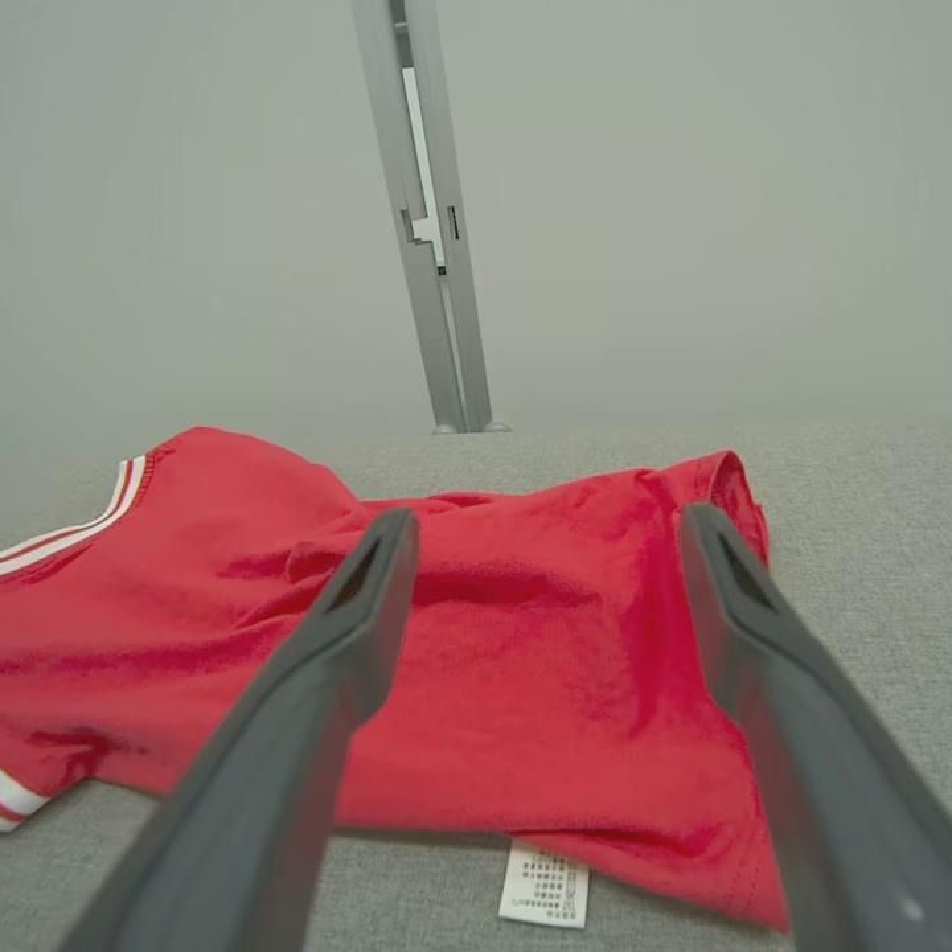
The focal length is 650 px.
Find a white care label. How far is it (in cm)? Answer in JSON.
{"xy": [545, 887], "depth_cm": 19.8}
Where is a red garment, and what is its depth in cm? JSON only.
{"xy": [52, 665], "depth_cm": 27.7}
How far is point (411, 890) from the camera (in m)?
0.203
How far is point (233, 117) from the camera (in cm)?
70.4
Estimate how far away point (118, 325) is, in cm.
83.8
